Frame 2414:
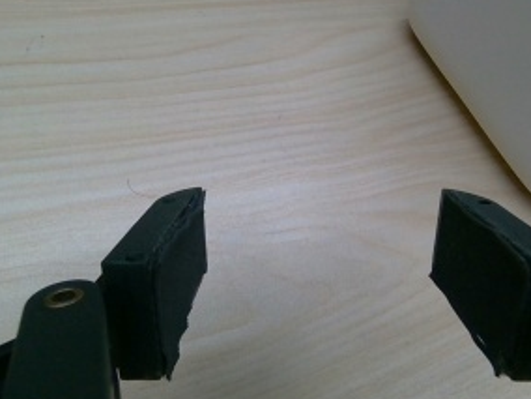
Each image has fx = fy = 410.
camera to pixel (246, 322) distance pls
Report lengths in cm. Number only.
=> 14
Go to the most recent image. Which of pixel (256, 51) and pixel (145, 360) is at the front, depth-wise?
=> pixel (145, 360)
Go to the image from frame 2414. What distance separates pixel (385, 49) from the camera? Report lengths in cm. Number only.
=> 23
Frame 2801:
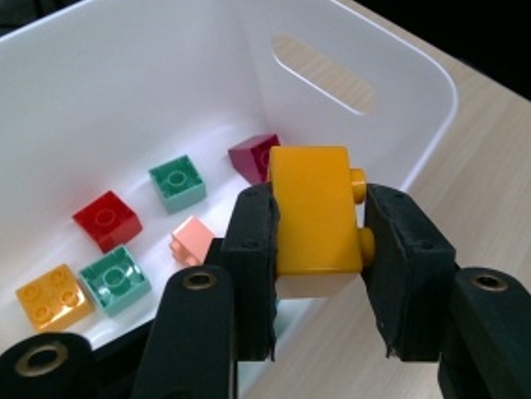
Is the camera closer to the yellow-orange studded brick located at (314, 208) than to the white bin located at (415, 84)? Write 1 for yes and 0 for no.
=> 1
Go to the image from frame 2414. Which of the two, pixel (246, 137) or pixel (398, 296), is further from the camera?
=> pixel (246, 137)
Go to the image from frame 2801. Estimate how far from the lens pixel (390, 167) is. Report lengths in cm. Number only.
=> 26
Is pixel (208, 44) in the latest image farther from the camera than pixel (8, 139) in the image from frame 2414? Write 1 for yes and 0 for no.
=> 1
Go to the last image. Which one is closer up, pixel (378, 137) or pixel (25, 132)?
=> pixel (25, 132)
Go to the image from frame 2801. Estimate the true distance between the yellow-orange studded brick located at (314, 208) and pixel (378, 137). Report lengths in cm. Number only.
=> 20
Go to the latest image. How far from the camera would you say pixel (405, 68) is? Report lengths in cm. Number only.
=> 22
